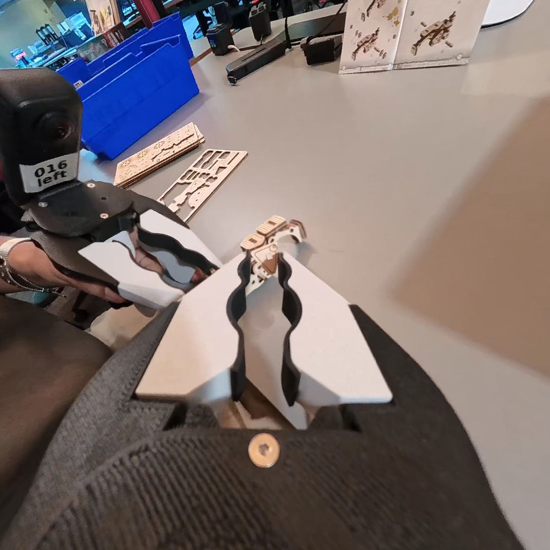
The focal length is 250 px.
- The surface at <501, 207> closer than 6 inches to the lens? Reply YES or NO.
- NO
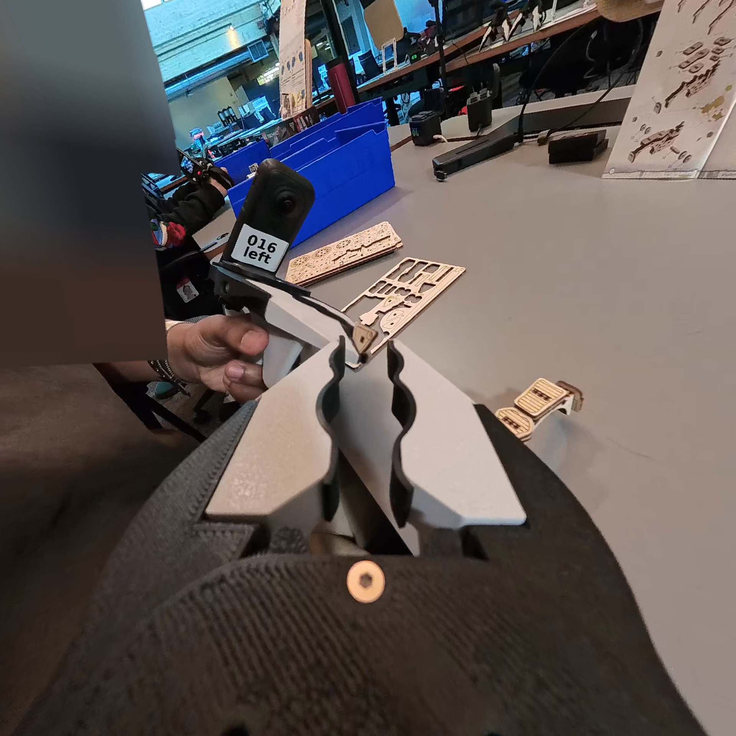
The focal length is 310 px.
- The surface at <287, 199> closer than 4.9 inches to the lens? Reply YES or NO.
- NO
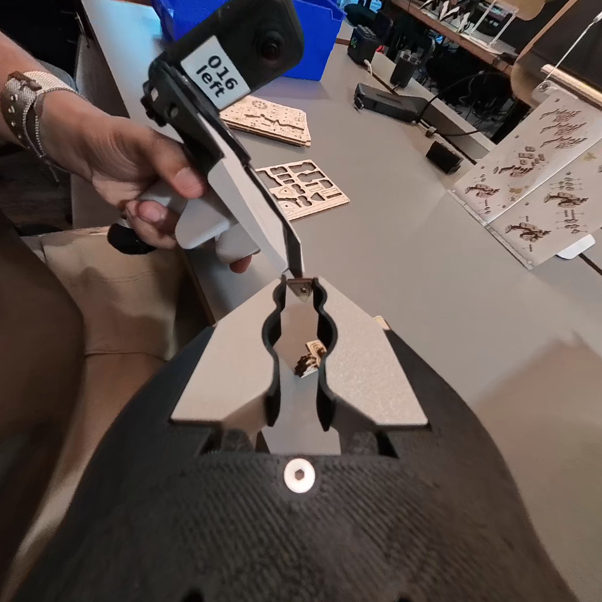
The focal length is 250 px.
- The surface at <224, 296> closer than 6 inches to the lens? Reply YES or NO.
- NO
